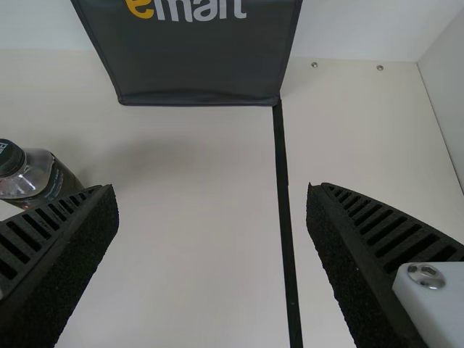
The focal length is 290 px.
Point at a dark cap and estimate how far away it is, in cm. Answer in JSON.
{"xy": [11, 154], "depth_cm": 29.6}
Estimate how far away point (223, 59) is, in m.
0.431
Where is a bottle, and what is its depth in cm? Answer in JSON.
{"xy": [34, 177], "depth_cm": 32.1}
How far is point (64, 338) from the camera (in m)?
0.363
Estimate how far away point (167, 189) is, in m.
0.458
